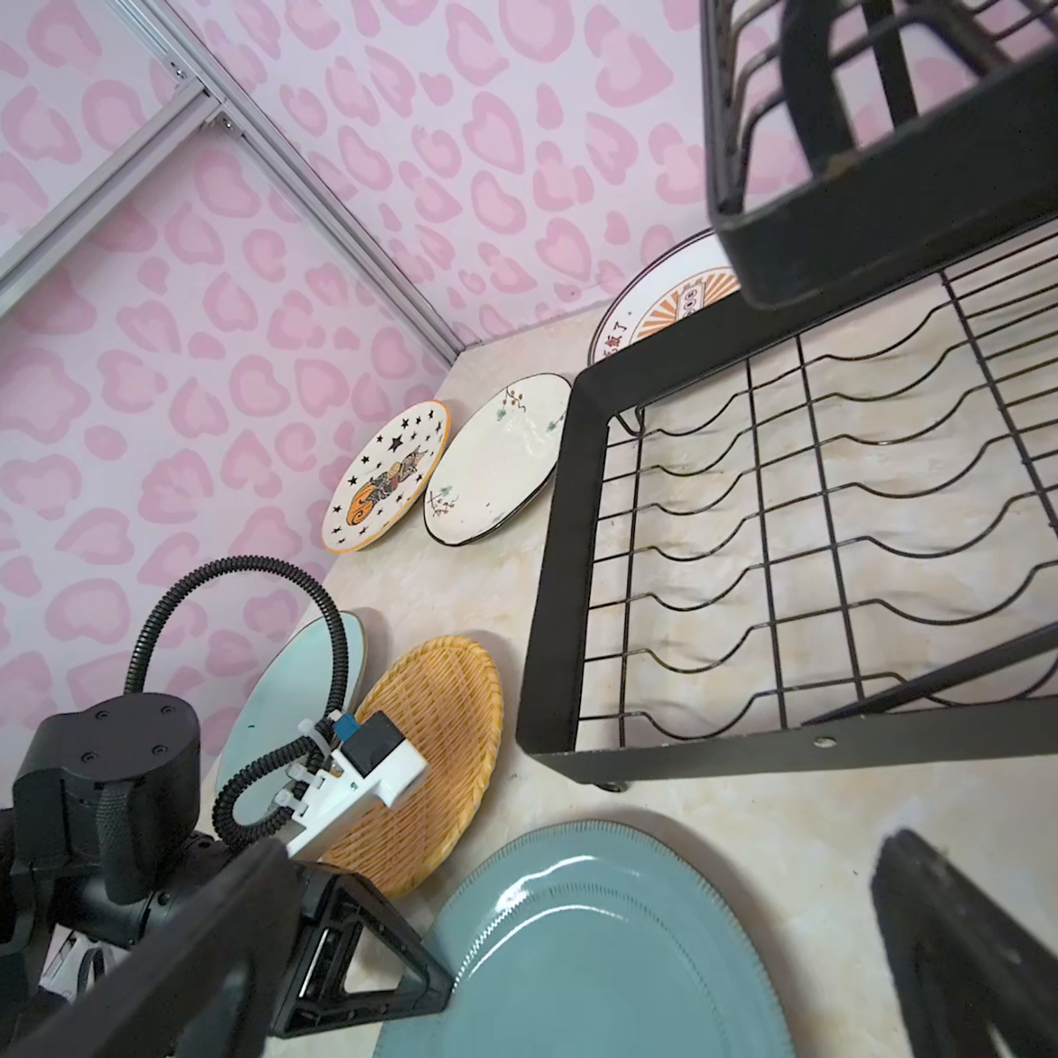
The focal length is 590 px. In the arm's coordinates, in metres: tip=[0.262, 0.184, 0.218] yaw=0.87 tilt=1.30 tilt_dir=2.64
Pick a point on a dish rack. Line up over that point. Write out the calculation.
Dish rack: pixel (1009, 490)
Spot straight below the gripper: (906, 1017)
Offset right in the image ≈ 0.117 m
Offset up in the image ≈ 0.175 m
Image right, in the arm's axes = (cos(yaw), sin(yaw)) = (cos(0.87), sin(0.87)) = (0.645, 0.764)
Image up, in the arm's axes = (-sin(yaw), cos(yaw)) = (-0.764, 0.645)
Move = offset right × image right + offset up × image up = 0.117 × (0.645, 0.764) + 0.175 × (-0.764, 0.645) = (-0.058, 0.202) m
Target = tip + move = (0.262, 0.184) + (-0.058, 0.202) = (0.204, 0.386) m
Distance to move = √((-0.058)² + 0.202²) = 0.210 m
Lined up to begin with (within 0.02 m)? 0.210 ≥ 0.02, so no
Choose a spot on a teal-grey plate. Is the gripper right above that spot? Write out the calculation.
Teal-grey plate: pixel (592, 945)
Spot straight below the gripper: (906, 1017)
Offset right in the image ≈ -0.136 m
Offset up in the image ≈ 0.036 m
Image right, in the arm's axes = (cos(yaw), sin(yaw)) = (cos(0.87), sin(0.87)) = (0.645, 0.764)
Image up, in the arm's axes = (-sin(yaw), cos(yaw)) = (-0.764, 0.645)
Move = offset right × image right + offset up × image up = -0.136 × (0.645, 0.764) + 0.036 × (-0.764, 0.645) = (-0.115, -0.081) m
Target = tip + move = (0.262, 0.184) + (-0.115, -0.081) = (0.147, 0.103) m
Distance to move = √((-0.115)² + (-0.081)²) = 0.141 m
Lined up (within 0.02 m)? 0.141 ≥ 0.02, so no
